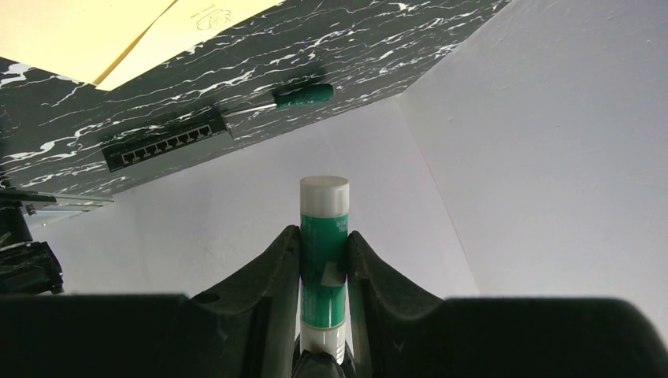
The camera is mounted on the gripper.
The camera sees pixel (529, 89) at a depth of 51.6 cm.
A straight line from pixel (645, 147) to pixel (361, 164) would be 53.4 cm long.
The z-distance from the camera to pixel (645, 147) is 40.7 cm.
Relative to the camera, pixel (201, 33) sits at a depth of 24.7 cm.
Pixel (361, 164) is at a depth of 84.9 cm.
Seen from the camera, pixel (82, 216) lies at a depth of 72.8 cm.
The distance from the camera to pixel (467, 149) is 71.2 cm.
